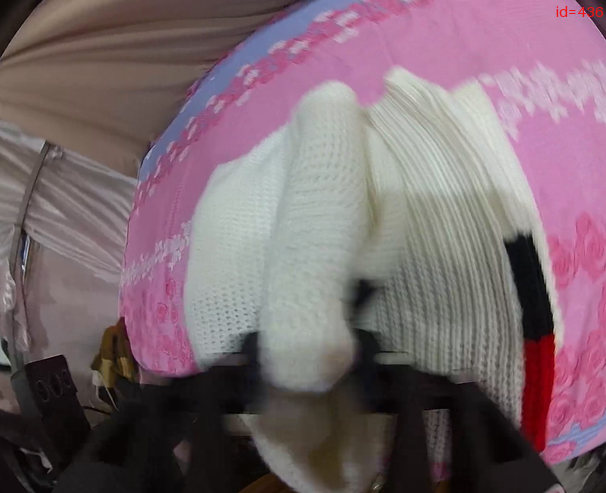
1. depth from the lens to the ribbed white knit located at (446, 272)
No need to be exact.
13 cm
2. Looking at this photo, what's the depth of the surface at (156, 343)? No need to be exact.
41 cm
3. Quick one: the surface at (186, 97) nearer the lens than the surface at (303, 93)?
No
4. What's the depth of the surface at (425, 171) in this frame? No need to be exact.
15 cm
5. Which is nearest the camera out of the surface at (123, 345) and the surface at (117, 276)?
The surface at (123, 345)
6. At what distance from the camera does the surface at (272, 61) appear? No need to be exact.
33 cm
